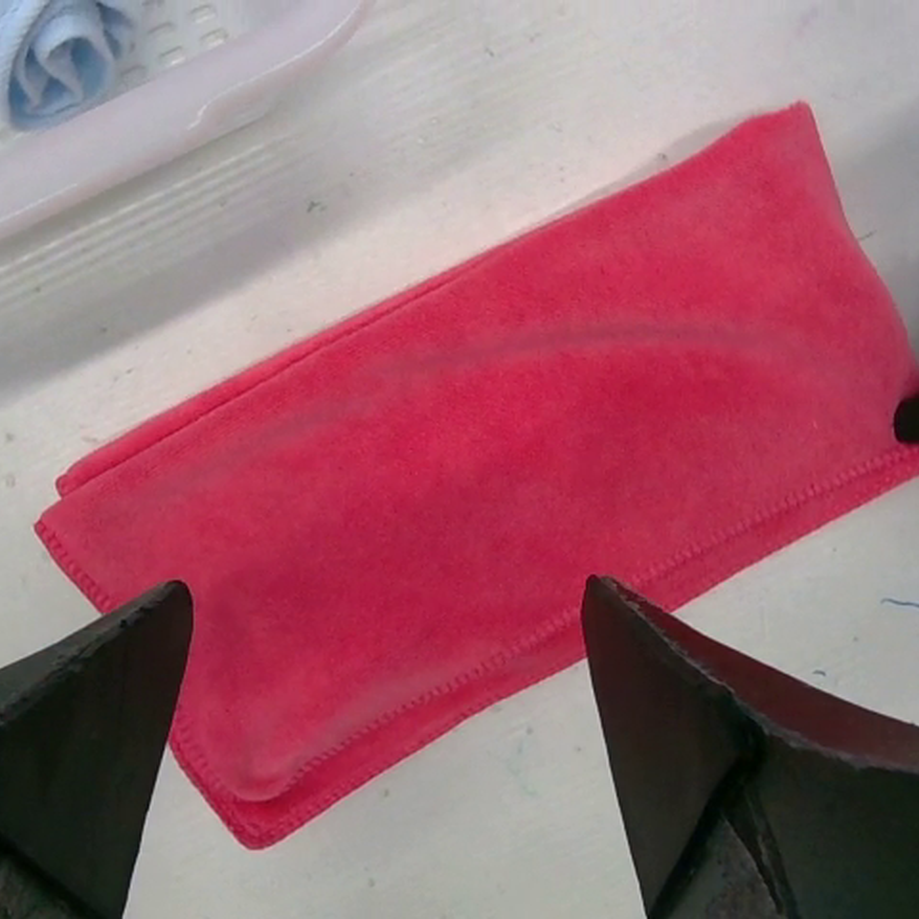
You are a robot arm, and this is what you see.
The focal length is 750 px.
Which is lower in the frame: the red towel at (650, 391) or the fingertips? The fingertips.
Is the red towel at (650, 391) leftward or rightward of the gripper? right
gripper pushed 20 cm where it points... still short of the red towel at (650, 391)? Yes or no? No.
